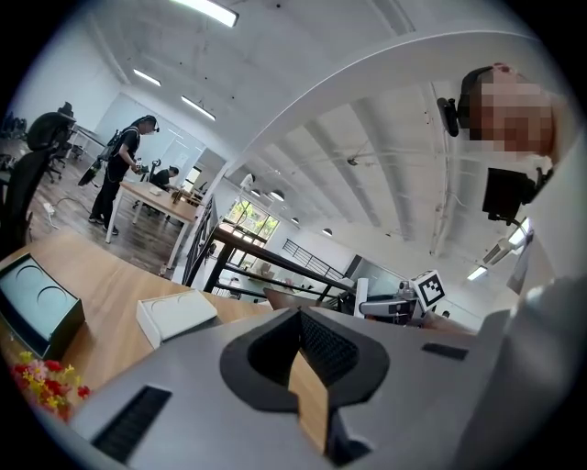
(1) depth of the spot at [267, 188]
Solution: 648.5 cm
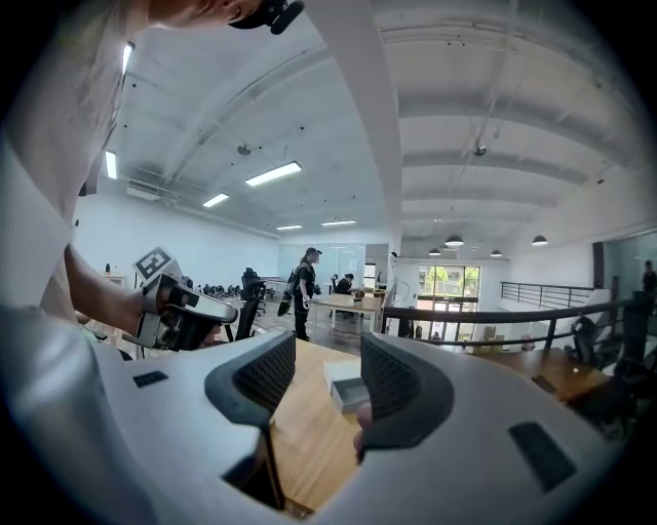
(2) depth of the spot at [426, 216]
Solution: 455.1 cm
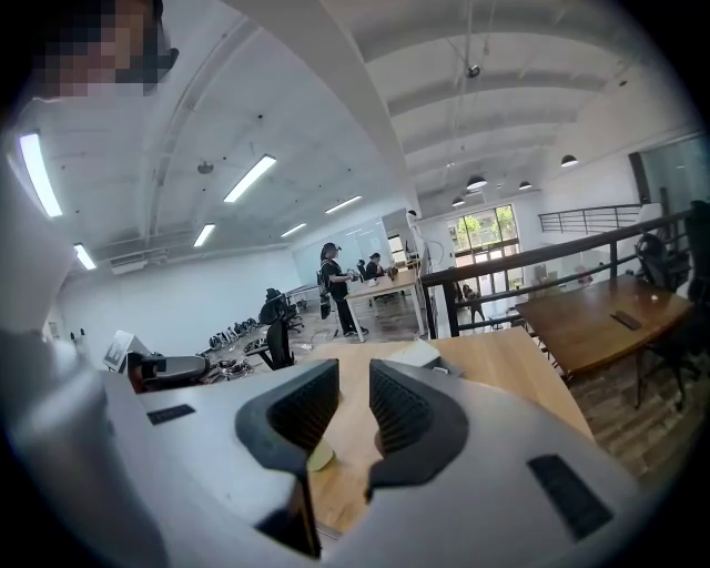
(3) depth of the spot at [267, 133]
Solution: 202.0 cm
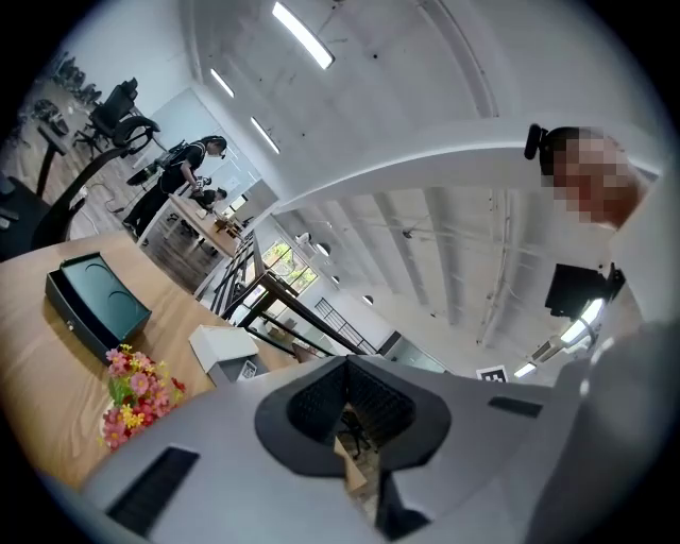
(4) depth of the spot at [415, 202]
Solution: 279.7 cm
